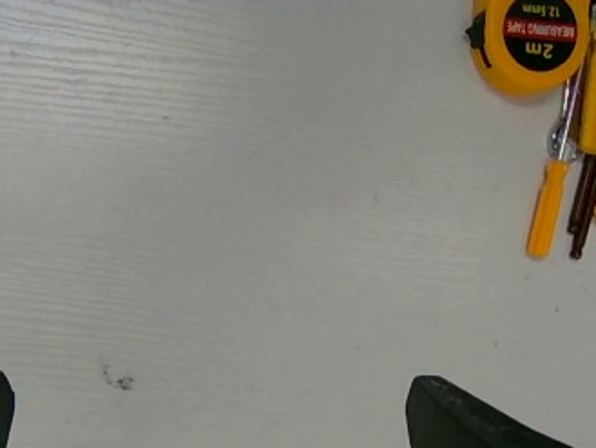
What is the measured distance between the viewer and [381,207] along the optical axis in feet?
1.209

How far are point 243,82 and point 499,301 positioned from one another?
0.174m

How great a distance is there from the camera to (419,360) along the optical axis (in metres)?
0.370

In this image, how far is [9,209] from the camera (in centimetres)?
32.5

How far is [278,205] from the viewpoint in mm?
356

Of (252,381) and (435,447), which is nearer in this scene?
(435,447)

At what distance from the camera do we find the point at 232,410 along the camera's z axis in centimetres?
34.5

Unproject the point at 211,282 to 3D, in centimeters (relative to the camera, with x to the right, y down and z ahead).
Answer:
(-4.3, 2.9, 34.6)

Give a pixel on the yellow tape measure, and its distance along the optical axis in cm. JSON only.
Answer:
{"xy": [531, 29], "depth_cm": 37.0}

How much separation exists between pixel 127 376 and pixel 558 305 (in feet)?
0.758

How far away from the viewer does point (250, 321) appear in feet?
1.147

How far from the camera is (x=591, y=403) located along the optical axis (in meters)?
0.392

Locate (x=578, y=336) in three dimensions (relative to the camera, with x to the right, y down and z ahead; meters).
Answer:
(0.151, 0.061, 0.392)

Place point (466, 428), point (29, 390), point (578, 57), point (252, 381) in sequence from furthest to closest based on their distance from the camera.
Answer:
point (578, 57), point (252, 381), point (29, 390), point (466, 428)

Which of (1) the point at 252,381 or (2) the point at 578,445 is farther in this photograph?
(2) the point at 578,445

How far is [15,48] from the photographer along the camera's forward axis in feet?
1.083

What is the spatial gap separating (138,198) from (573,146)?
9.01 inches

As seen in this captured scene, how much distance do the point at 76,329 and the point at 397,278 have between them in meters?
0.163
